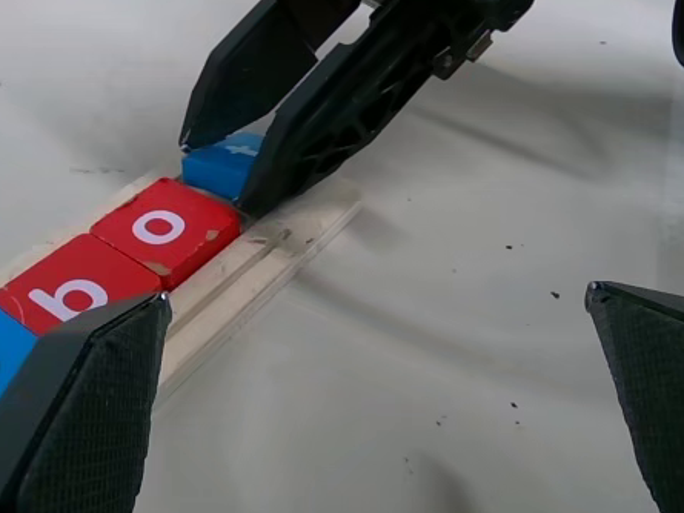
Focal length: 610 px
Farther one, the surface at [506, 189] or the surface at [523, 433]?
From the camera's viewpoint, the farther of the surface at [506, 189] and the surface at [523, 433] is the surface at [506, 189].
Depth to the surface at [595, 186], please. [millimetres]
The range from the camera to the surface at [595, 186] is 224 mm.
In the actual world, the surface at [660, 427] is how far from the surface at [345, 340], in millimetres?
Straight-line distance, the surface at [660, 427] to the surface at [345, 340]: 90 mm.
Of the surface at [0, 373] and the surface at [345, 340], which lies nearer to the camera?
Of the surface at [345, 340] and the surface at [0, 373], the one nearer the lens is the surface at [0, 373].
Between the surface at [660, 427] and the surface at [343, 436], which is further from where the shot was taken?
Of the surface at [343, 436] and the surface at [660, 427], the more distant from the viewpoint is the surface at [343, 436].
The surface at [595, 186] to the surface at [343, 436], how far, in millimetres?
The distance separating the surface at [595, 186] and the surface at [343, 436] is roughly 141 mm.
